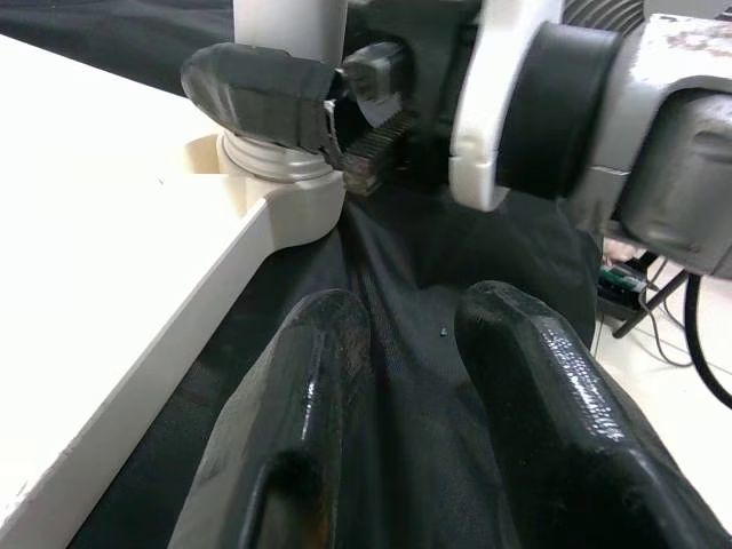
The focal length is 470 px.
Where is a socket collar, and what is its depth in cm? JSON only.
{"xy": [281, 173], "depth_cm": 18.8}
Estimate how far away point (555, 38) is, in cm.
10.7
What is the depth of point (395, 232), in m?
0.252
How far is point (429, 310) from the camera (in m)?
0.224
